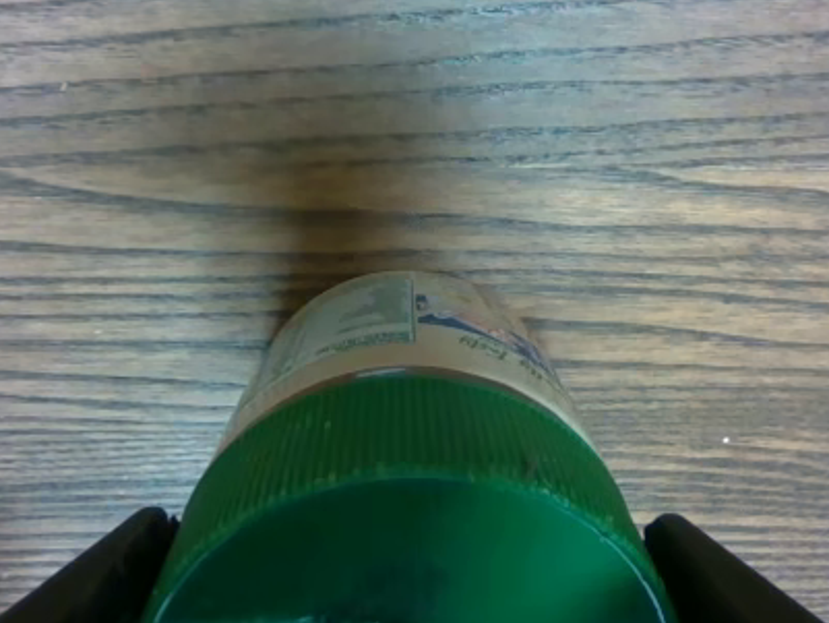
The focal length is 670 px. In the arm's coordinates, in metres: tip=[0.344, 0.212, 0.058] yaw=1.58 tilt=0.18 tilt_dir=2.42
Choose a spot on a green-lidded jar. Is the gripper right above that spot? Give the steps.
Green-lidded jar: at (408, 541)
Where the gripper would land: (431, 547)
Gap right in the picture ≈ -0.005 m
Gap up in the picture ≈ 0.014 m
Picture right, in the arm's axes = (cos(yaw), sin(yaw)) = (cos(1.58), sin(1.58)) = (-0.009, 1.000)
Picture up, in the arm's axes = (-sin(yaw), cos(yaw)) = (-1.000, -0.009)
Move = gap right × picture right + gap up × picture up = -0.005 × (-0.009, 1.000) + 0.014 × (-1.000, -0.009) = (-0.014, -0.005) m
Target = tip + move = (0.344, 0.212) + (-0.014, -0.005) = (0.330, 0.207) m
Length of the move = √((-0.014)² + (-0.005)²) = 0.015 m
Lined up (within 0.02 m)? 0.015 < 0.02, so yes
